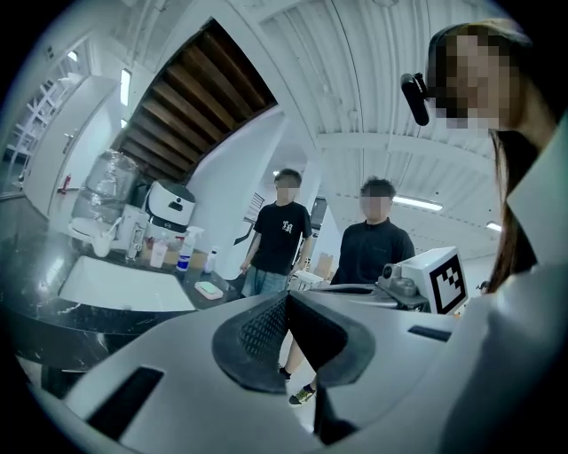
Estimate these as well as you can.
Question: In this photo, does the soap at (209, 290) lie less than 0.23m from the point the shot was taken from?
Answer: no

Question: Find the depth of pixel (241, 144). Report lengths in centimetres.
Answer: Approximately 164.5cm.

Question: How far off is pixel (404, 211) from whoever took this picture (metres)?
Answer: Pixel (404, 211) sits about 2.680m away.

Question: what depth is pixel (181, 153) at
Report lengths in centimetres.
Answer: The depth is 164.7cm.

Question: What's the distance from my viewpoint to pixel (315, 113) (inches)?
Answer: 57.9in, roughly.

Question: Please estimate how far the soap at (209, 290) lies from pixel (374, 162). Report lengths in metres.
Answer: 2.647m

